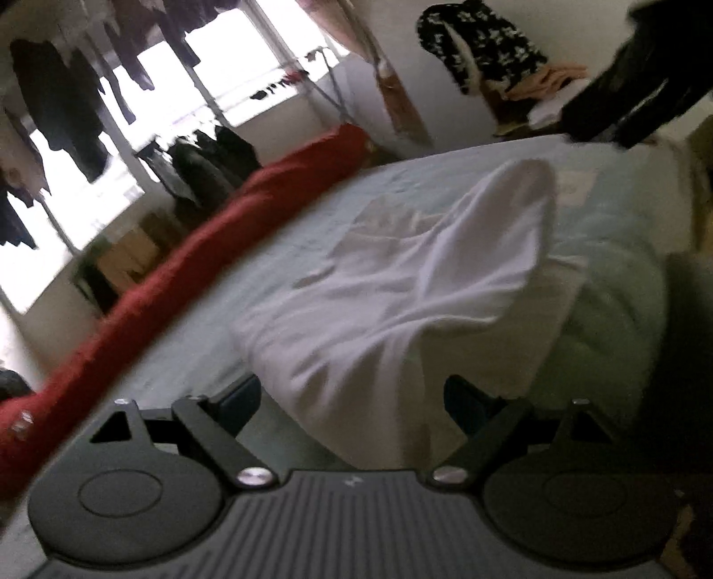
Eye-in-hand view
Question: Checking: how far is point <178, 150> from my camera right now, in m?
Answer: I'd estimate 1.404 metres.

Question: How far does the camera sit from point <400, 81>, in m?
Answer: Somewhere near 1.631 metres.

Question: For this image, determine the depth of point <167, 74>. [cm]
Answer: The camera is 182.6 centimetres from point <167, 74>.

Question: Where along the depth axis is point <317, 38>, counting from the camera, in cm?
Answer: Roughly 188.6 centimetres from the viewpoint.

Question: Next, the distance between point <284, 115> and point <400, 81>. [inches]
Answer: Approximately 45.5 inches.

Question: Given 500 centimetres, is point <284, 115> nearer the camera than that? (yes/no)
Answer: Yes.

